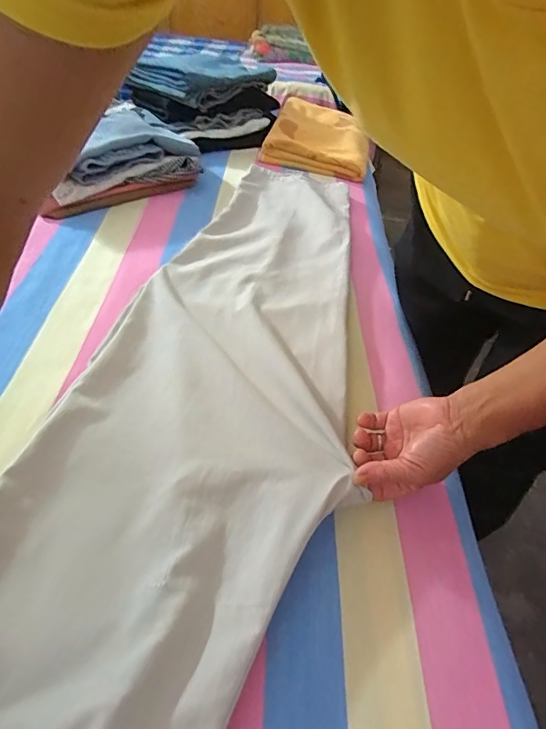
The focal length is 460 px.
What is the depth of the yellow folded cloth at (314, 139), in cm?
102.6
